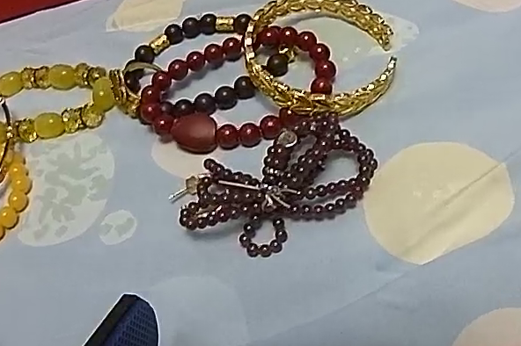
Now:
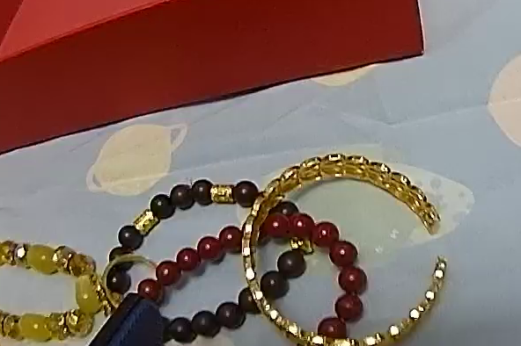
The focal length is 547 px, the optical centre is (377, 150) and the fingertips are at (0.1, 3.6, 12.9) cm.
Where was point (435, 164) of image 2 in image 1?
[390, 10]
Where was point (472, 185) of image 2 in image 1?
[418, 23]
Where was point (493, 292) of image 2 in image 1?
[432, 84]
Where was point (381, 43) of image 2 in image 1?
out of view
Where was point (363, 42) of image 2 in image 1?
out of view
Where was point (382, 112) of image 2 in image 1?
out of view
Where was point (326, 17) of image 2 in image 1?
out of view
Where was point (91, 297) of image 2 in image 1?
[107, 93]
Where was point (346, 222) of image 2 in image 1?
[321, 36]
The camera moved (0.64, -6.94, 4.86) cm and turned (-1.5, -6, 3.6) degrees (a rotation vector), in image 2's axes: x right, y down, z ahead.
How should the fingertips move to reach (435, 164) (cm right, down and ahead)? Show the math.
In image 1: (390, 10)
Lens distortion: small
Corrected for the turn = (390, 10) rotated by (1.5, 6, -3.6) degrees = (438, -9)
Shift in y = -9 - 164 = -173 px
Pixels from centre = -9 - 150 = -159 px
Depth = (focal length * move down - pixels from centre * move ahead) / shift = (547 * (-6.94) - (-159) * 4.86) / (-173) = (-3796.18 - (-772.74)) / (-173) = -3023.44 / (-173) = 17.5 cm
Right of the camera = (x - centre x) * depth / focal length = (435 - 377) * 17.5 / 547 = 1.9 cm
Down from the camera = (y - centre y) * depth / focal length = (164 - 150) * 17.5 / 547 = 0.4 cm
Offset = (right, down, depth) - fingertips = (1.9, 0.4, 17.5) - (0.1, 3.6, 12.9) = (1.8, -3.2, 4.6) cm
Between the fingers? no
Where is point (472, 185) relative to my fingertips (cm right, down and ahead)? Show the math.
In image 1: (418, 23)
Lens distortion: small
Corrected for the turn = (418, 23) rotated by (1.5, 6, -3.6) degrees = (468, 2)
Shift in y = 2 - 185 = -183 px
Pixels from centre = 2 - 150 = -148 px
Depth = (focal length * move down - pixels from centre * move ahead) / shift = (547 * (-6.94) - (-148) * 4.86) / (-183) = (-3796.18 - (-719.28)) / (-183) = -3076.9 / (-183) = 16.8 cm
Right of the camera = (x - centre x) * depth / focal length = (472 - 377) * 16.8 / 547 = 2.9 cm
Down from the camera = (y - centre y) * depth / focal length = (185 - 150) * 16.8 / 547 = 1.1 cm
Offset = (right, down, depth) - fingertips = (2.9, 1.1, 16.8) - (0.1, 3.6, 12.9) = (2.8, -2.5, 3.9) cm
Between the fingers? no
